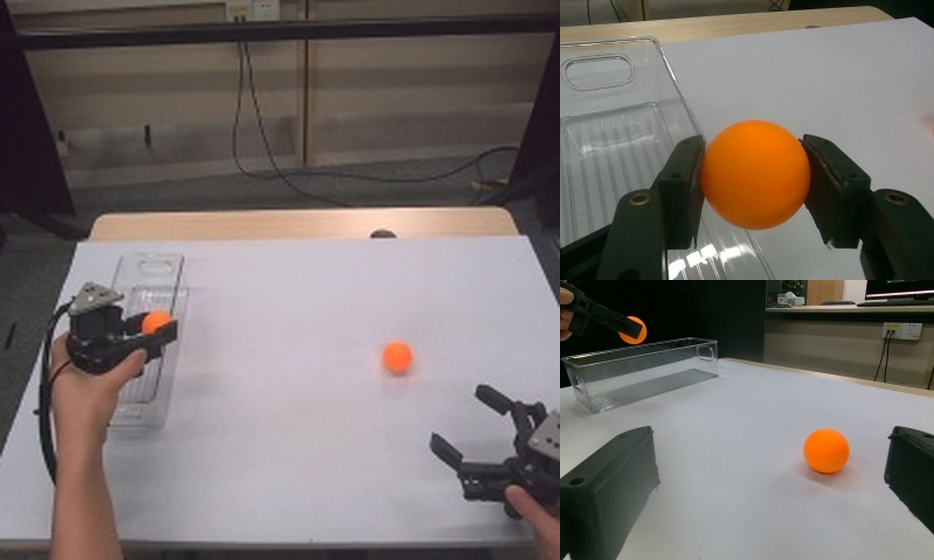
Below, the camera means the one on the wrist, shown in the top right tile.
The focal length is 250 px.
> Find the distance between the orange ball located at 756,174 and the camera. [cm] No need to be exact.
7
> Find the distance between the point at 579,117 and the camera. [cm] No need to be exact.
23
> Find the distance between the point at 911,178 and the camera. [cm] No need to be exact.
27
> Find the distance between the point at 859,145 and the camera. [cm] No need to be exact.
28
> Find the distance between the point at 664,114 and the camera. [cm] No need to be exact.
25
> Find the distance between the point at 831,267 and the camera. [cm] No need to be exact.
19
